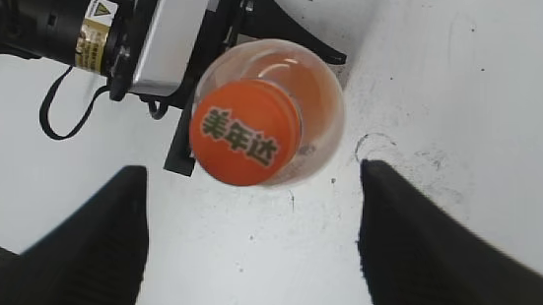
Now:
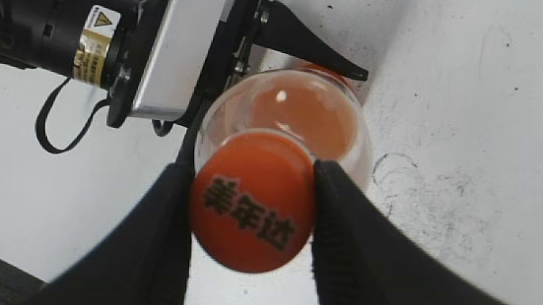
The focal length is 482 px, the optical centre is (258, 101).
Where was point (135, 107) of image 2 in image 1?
[135, 81]
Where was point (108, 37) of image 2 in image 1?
[107, 26]
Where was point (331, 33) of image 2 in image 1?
[312, 24]
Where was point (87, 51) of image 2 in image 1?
[88, 39]
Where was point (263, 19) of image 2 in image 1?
[248, 8]
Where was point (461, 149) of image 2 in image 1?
[434, 127]
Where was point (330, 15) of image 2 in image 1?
[311, 7]
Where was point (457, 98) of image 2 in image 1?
[429, 81]
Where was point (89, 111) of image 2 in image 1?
[89, 100]
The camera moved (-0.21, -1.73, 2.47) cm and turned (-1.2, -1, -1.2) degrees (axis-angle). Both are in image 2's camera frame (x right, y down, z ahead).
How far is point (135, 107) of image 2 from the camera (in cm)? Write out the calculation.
Match in image 1: (135, 81)
Lens distortion: small
With the camera's turn undone = (135, 81) rotated by (1.2, 1, 1.2) degrees = (144, 69)
Shift in y = 69 − 107 = -38 px
Pixels from centre = 69 − 101 = -32 px
Depth = (focal length × move down − pixels from centre × move ahead) ÷ shift = (482 × (-1.73) − (-32) × 2.47) ÷ (-38) = (-833.86 − (-79.04)) ÷ (-38) = -754.82 ÷ (-38) = 19.9 cm
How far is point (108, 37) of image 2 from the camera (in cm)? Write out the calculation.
Match in image 1: (107, 26)
Lens distortion: small
With the camera's turn undone = (107, 26) rotated by (1.2, 1, 1.2) degrees = (117, 13)
Shift in y = 13 − 37 = -24 px
Pixels from centre = 13 − 101 = -88 px
Depth = (focal length × move down − pixels from centre × move ahead) ÷ shift = (482 × (-1.73) − (-88) × 2.47) ÷ (-24) = (-833.86 − (-217.36)) ÷ (-24) = -616.5 ÷ (-24) = 25.7 cm
